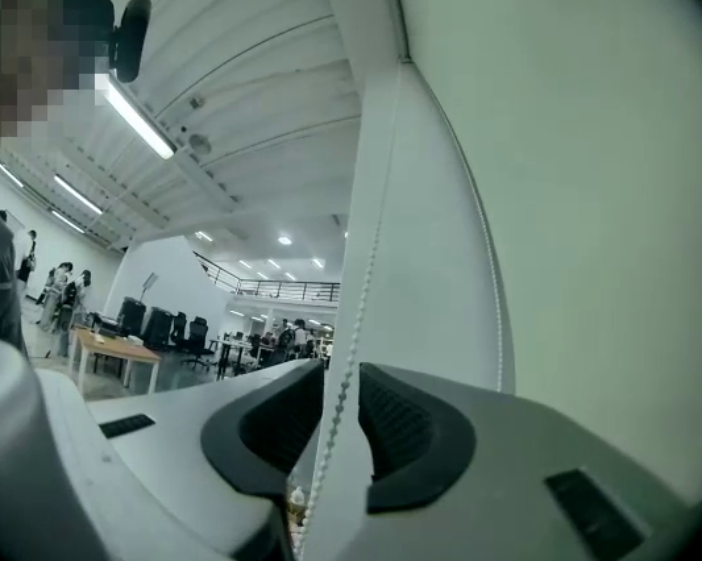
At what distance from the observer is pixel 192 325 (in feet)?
11.656

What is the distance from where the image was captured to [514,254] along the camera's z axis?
0.220 meters

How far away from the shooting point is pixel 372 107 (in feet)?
1.523

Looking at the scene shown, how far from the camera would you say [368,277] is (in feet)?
0.908

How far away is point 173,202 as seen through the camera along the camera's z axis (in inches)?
82.61

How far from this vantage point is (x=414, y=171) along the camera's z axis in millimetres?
331

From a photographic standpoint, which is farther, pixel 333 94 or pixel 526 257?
pixel 333 94

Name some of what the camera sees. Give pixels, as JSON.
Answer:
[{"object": "bead chain", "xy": [357, 324]}]

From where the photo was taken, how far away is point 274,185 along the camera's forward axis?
1.809 metres

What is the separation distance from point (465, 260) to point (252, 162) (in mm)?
1974

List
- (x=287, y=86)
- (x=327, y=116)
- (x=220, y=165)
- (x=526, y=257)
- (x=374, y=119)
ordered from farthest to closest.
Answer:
(x=220, y=165)
(x=327, y=116)
(x=287, y=86)
(x=374, y=119)
(x=526, y=257)

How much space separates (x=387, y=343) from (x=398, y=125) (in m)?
0.482

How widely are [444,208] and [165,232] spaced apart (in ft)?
13.139

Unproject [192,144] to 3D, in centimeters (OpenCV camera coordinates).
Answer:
(-109.5, -93.2, 95.7)

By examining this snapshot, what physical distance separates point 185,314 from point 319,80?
5.129 meters

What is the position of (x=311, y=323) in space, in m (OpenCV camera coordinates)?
(-0.889, 0.978, 4.426)

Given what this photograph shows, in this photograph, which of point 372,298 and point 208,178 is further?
point 208,178

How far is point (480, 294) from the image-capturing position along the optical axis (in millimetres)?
235
